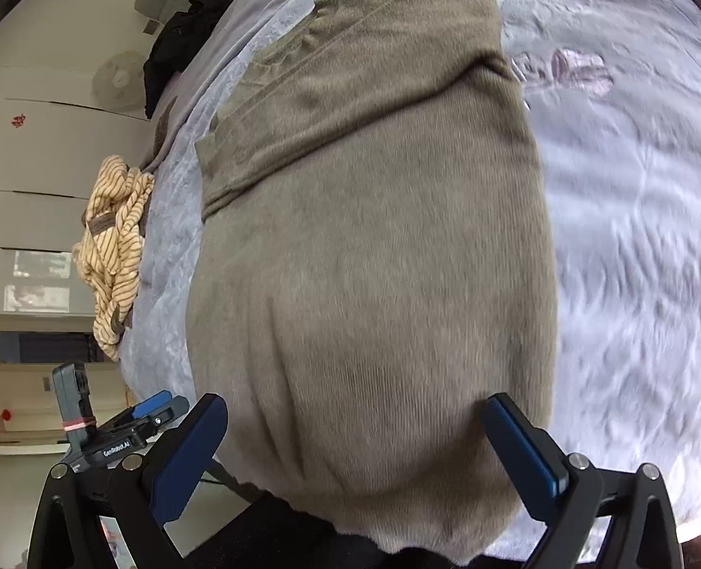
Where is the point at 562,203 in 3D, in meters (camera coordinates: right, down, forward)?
(0.105, -0.043, 0.120)

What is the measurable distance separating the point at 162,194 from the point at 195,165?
20.5 cm

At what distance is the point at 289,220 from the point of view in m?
0.233

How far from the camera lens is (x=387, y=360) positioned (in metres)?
0.148

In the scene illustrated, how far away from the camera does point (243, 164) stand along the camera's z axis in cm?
30.1

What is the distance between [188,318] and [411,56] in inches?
14.64

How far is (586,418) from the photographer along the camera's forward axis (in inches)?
3.72

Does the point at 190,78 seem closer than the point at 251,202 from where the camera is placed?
No

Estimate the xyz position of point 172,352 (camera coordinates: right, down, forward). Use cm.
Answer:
(-28.2, 10.3, 41.0)

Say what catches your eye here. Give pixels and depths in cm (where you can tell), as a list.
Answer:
- fan [119,80]
- olive-brown knit sweater [377,269]: 16.8 cm
- pale fuzzy bed cover [650,249]
- crumpled yellow striped garment [114,239]: 61.3 cm

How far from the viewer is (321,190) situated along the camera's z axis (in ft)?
0.709

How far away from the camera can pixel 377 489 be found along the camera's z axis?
15.0 centimetres

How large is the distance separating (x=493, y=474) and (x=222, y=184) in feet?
1.238

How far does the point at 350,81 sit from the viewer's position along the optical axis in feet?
0.699

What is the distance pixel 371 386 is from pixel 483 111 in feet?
0.566

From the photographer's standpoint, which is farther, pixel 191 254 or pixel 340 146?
pixel 191 254

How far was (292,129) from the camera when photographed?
0.252 m

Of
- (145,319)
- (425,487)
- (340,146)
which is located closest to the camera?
(425,487)
